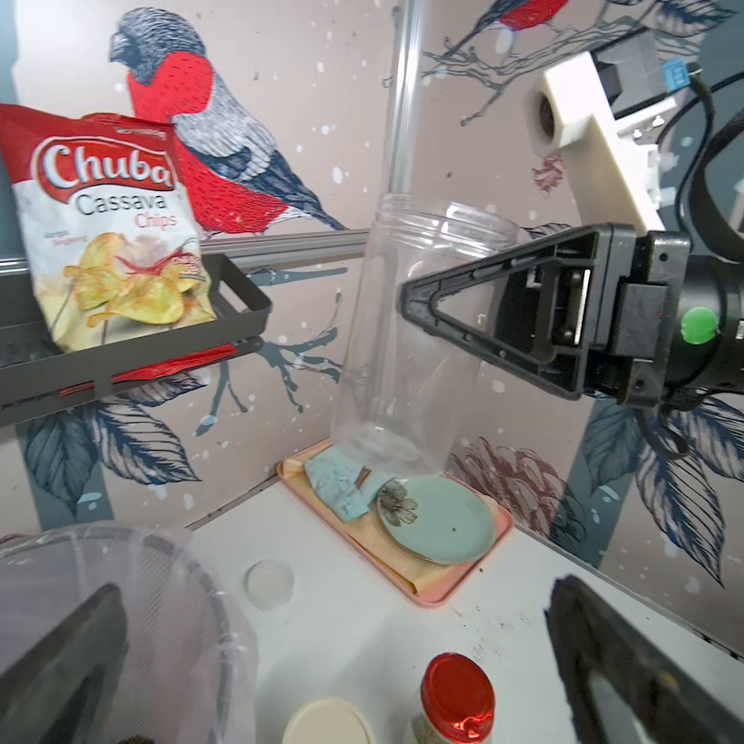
* **the jar located at column 408, row 387 left-right offset from the gripper axis:** right by 3.8 centimetres
* **the jar located at column 408, row 387 forward offset from fingertips along the gripper's axis:** 11.6 centimetres
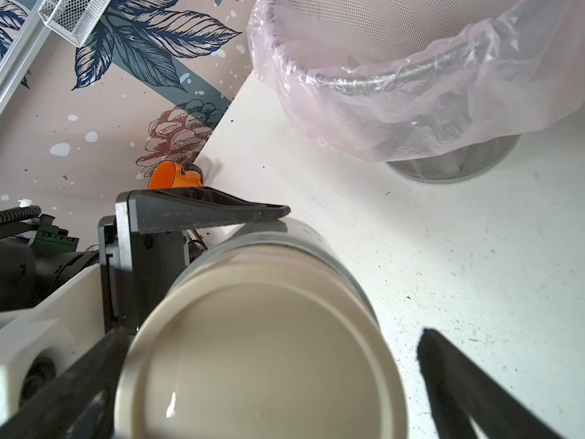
* **the beige lid located at column 257, row 371 left-right offset from the gripper axis:** left by 0.4 centimetres
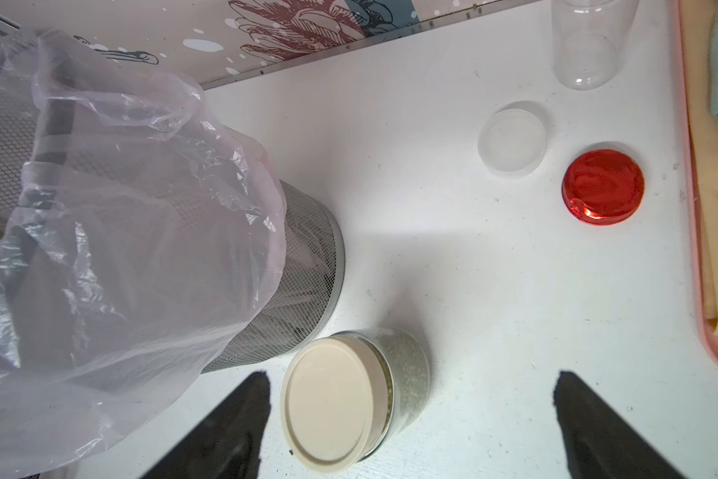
* **the beige lid located at column 344, row 404 left-right offset from the gripper axis:** left by 4.5 centimetres
